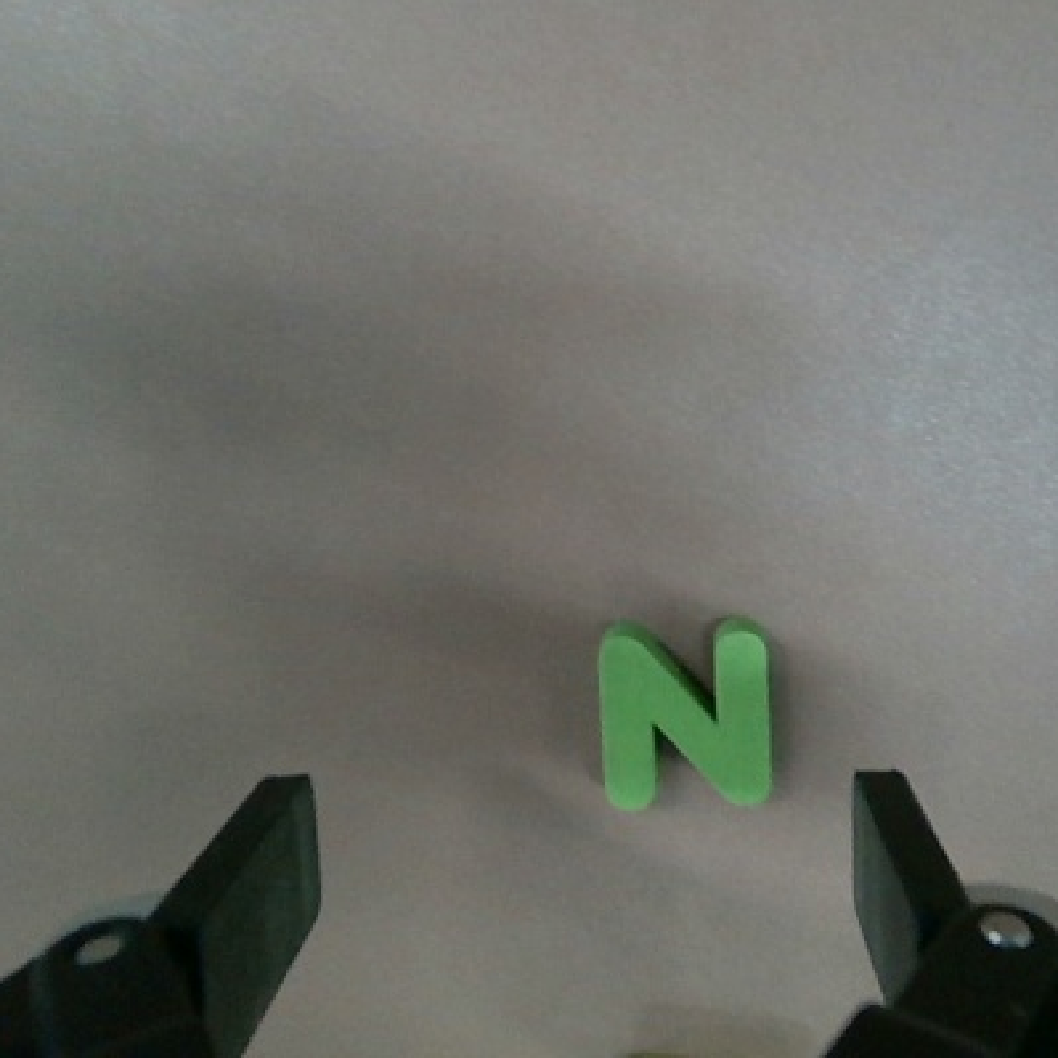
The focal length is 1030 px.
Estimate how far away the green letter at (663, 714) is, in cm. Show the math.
Physical span ≈ 3.0 cm
Edges: (599, 718), (769, 710)
Span in pixels = √((769 − 599)² + (718 − 710)²) = 170 px
Depth = focal length × physical span / span in pixels = 1030 × 3.0 / 170 = 18.2 cm
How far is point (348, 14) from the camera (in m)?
0.177
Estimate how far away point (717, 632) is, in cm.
18.4
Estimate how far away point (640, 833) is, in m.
0.188
